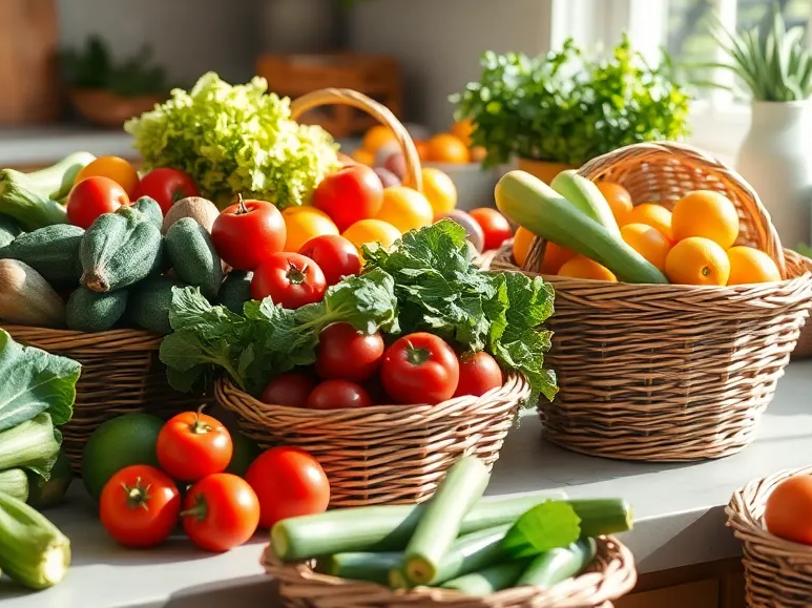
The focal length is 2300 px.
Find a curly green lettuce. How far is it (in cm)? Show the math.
Position in the image: (234, 143)
Edge pixels: (129, 120), (336, 166)
Apparent size = √((336 − 129)² + (166 − 120)²) = 212 px
Actual size ≈ 20.8 cm
Depth = focal length × actual size ÷ apparent size = 2300 × 20.8 ÷ 212 = 225.7 cm
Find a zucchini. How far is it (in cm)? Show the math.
Position in the image: (387, 525)
Edge pixels: (271, 543), (576, 500)
Apparent size = √((576 − 271)² + (543 − 500)²) = 308 px
Actual size ≈ 23.4 cm
Depth = focal length × actual size ÷ apparent size = 2300 × 23.4 ÷ 308 = 174.7 cm
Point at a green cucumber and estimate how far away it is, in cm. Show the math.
Position in the image: (570, 228)
Edge pixels: (497, 183), (666, 282)
Apparent size = √((666 − 497)² + (282 − 183)²) = 196 px
Actual size ≈ 17.5 cm
Depth = focal length × actual size ÷ apparent size = 2300 × 17.5 ÷ 196 = 205.4 cm
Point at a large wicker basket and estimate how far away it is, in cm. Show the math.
Position in the image: (670, 332)
Edge pixels: (628, 459), (730, 171)
Apparent size = √((730 − 628)² + (459 − 171)²) = 306 px
Actual size ≈ 27.3 cm
Depth = focal length × actual size ÷ apparent size = 2300 × 27.3 ÷ 306 = 205.2 cm
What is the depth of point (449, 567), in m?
1.72
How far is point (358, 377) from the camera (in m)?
1.89
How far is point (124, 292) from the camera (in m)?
1.98
